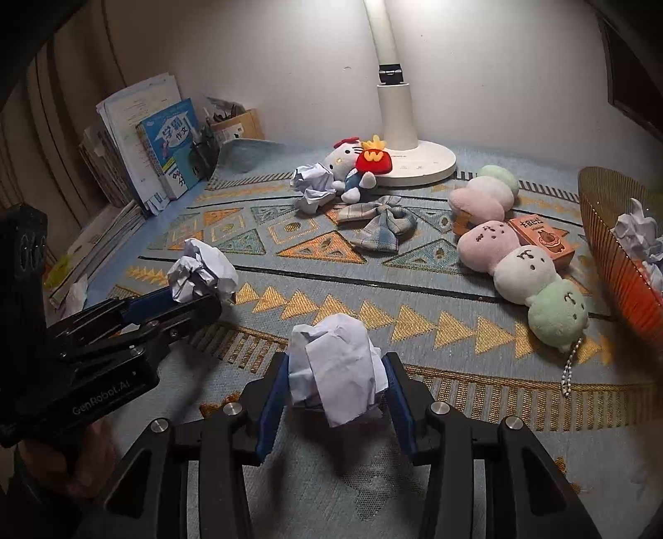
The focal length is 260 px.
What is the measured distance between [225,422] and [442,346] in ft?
0.395

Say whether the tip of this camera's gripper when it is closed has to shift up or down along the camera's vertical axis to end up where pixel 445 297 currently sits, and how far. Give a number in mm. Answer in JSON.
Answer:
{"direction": "up", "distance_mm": 35}

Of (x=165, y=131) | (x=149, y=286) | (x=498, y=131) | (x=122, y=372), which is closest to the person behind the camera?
(x=122, y=372)

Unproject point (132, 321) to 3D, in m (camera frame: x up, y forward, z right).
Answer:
(-0.019, 0.136, -0.140)

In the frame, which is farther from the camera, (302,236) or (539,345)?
(302,236)

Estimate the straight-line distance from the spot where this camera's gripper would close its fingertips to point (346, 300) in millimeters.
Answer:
58

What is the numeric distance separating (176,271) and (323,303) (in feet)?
0.332

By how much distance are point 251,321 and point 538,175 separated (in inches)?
15.80

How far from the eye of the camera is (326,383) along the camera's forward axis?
9.2cm

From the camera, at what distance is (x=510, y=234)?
147 mm

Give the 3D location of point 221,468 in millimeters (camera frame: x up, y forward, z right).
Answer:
(-44, 49, -29)

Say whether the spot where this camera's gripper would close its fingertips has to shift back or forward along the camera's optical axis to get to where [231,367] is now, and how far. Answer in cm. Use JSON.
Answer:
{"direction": "forward", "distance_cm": 2.9}

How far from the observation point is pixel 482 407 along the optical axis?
0.356 feet

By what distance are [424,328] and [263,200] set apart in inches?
10.62

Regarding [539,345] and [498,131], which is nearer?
[539,345]

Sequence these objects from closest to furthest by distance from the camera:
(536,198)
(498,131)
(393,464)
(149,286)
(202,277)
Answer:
(393,464), (202,277), (536,198), (149,286), (498,131)

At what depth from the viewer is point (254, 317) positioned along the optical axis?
0.183 metres

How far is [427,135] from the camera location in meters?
0.332

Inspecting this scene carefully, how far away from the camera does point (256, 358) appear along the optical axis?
159 millimetres

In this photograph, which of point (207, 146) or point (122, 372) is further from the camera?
point (207, 146)

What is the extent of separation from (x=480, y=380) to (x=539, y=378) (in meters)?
0.040

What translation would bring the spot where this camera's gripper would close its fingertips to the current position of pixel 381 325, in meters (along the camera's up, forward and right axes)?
(0.017, 0.028, 0.028)

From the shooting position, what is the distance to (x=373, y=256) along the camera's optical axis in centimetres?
20.0

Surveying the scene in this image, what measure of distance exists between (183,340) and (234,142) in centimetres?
36.3

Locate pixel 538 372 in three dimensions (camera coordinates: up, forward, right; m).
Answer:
(-0.046, 0.109, 0.119)

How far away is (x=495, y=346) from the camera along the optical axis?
0.421ft

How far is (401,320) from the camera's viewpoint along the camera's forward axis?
15.6 cm
